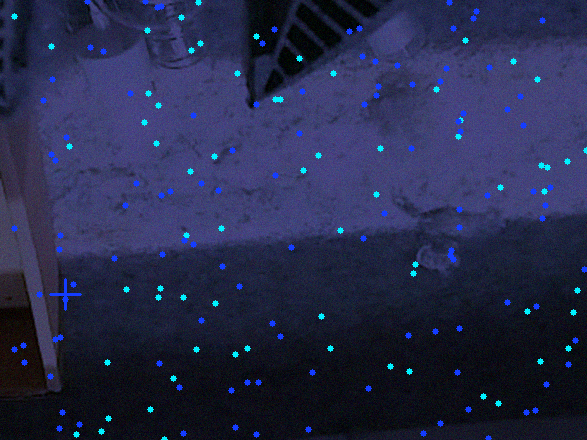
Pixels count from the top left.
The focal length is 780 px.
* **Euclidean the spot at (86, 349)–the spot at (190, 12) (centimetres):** 19
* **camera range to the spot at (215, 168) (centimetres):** 30
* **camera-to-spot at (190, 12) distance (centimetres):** 25
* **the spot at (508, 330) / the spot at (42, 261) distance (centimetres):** 23
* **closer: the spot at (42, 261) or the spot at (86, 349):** spot at (42, 261)
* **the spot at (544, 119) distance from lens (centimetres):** 30
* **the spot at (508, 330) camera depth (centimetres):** 39
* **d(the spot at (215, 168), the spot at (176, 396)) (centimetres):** 16
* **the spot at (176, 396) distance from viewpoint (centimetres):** 41
